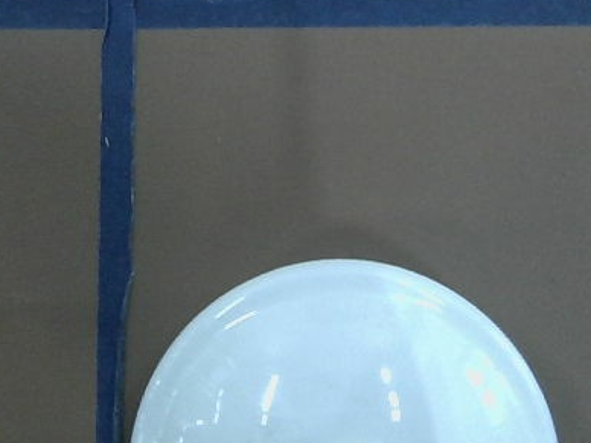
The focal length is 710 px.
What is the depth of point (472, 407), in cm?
18.0
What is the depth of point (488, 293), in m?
0.190
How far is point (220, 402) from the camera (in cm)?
18.2
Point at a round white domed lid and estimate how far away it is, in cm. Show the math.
Position in the image: (345, 372)
Endpoints: (151, 381), (535, 381)
Apparent size = 535 - 151 = 384 px
Physical size: about 9.8 cm
Distance from the camera = focal length * physical size / apparent size = 710 * 9.8 / 384 = 18.1 cm
